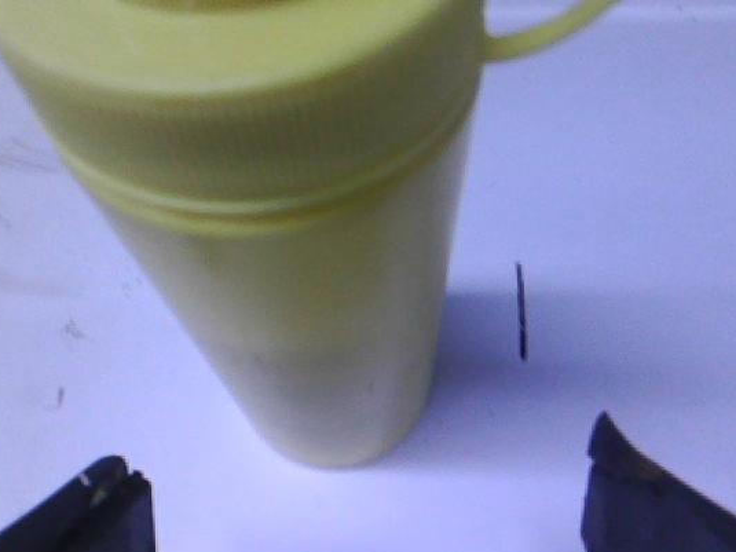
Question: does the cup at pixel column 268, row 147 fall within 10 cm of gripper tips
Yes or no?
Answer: yes

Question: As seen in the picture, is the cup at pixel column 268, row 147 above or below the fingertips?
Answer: above

